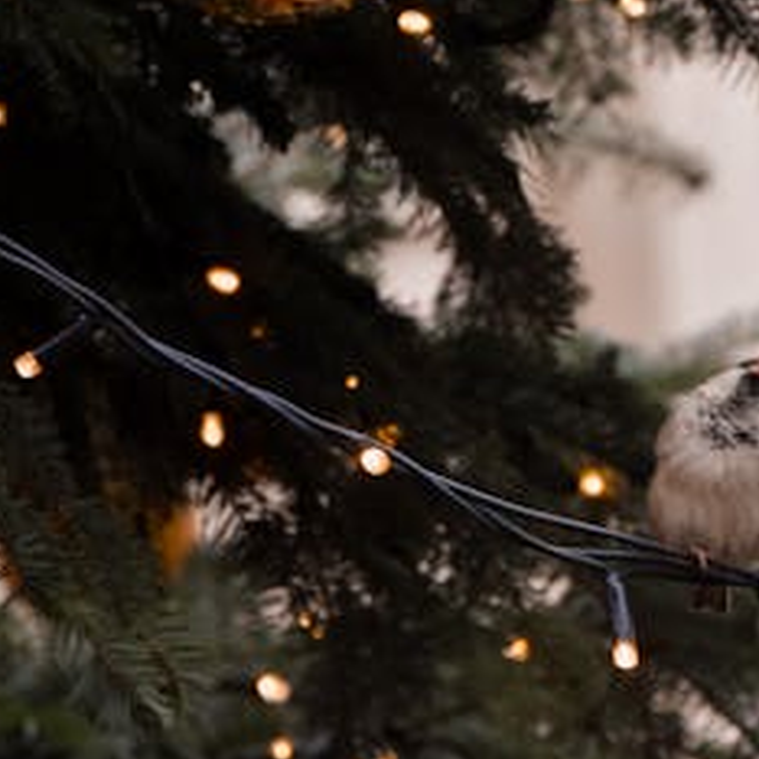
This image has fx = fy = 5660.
The estimated depth of the bird perched on wire at pixel column 728, row 473 from the camera is two hundred eighty centimetres.
